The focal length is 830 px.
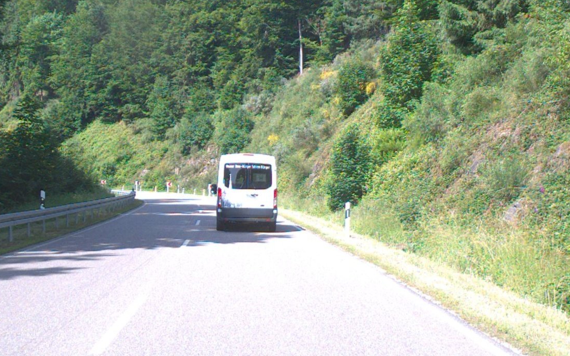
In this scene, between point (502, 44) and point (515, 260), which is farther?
point (502, 44)

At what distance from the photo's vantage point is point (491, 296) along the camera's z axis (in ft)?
38.1

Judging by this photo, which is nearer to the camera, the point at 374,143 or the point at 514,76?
the point at 514,76

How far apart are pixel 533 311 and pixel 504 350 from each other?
244 cm

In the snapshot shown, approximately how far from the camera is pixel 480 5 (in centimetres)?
3812

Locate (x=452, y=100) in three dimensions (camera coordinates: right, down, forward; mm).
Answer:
(7599, -3349, 37897)

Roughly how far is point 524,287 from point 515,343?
18.3 feet

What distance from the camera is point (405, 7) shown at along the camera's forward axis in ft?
151

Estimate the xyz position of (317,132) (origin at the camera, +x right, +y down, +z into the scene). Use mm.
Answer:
(2577, -3484, 66070)

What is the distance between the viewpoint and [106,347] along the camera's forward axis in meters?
7.89

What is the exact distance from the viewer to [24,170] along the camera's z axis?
49998 millimetres

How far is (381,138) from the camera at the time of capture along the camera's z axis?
43977 mm

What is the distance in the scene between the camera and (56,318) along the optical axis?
31.5 feet

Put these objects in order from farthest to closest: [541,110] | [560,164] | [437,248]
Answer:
[541,110] → [560,164] → [437,248]

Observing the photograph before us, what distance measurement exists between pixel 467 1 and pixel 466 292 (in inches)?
1208

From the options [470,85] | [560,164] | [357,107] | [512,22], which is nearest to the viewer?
[560,164]

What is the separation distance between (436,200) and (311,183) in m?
30.7

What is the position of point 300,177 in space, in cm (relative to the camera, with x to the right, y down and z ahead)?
(115, -2, 6191)

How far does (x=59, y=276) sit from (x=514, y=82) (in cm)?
2064

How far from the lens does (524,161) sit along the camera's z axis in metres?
21.7

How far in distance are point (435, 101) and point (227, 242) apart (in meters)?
20.0

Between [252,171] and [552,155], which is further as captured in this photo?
[252,171]

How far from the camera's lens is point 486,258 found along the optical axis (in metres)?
16.3
